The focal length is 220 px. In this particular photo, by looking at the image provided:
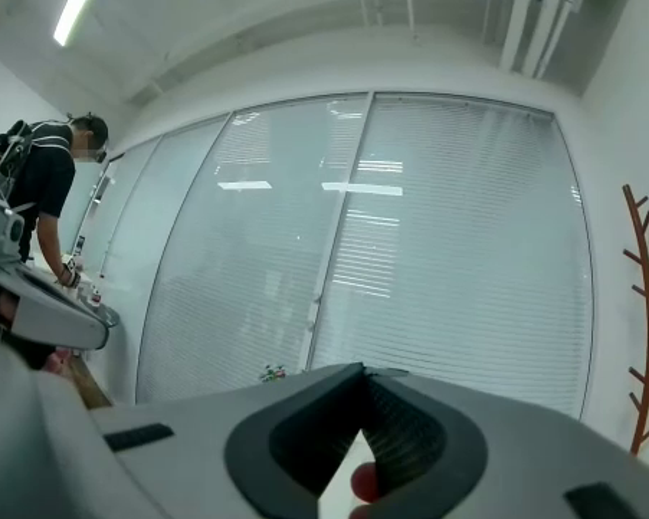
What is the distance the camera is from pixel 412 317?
2.295ft

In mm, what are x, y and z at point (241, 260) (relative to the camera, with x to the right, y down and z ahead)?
(-393, 7, 1010)

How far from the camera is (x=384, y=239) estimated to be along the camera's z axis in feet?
2.662

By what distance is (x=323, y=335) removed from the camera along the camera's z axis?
0.793 m

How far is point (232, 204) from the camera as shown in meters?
1.137

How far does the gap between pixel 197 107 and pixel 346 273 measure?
226.8 centimetres

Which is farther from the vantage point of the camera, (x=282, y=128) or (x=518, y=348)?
(x=282, y=128)

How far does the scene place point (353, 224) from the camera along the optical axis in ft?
2.862

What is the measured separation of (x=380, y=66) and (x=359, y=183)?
38.81 inches

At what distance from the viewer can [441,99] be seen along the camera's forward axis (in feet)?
3.009

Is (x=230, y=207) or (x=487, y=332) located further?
(x=230, y=207)

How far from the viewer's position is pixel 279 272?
36.26 inches

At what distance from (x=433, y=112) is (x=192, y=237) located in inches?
58.84

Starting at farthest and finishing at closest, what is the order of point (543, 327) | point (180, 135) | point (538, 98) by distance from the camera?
1. point (180, 135)
2. point (538, 98)
3. point (543, 327)

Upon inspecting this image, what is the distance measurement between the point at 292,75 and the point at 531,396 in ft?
7.605

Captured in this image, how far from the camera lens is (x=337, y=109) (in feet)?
3.628

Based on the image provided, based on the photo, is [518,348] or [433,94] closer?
[518,348]

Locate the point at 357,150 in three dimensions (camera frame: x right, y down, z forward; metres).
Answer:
(0.147, -0.528, 0.966)

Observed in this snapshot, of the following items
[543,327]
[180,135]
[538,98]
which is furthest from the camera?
[180,135]

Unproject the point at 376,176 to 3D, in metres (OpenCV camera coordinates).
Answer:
(0.222, -0.372, 0.902)

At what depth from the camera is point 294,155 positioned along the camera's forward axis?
1.090 metres

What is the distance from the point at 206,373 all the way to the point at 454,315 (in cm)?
109.1

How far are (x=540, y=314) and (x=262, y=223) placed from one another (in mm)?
1219
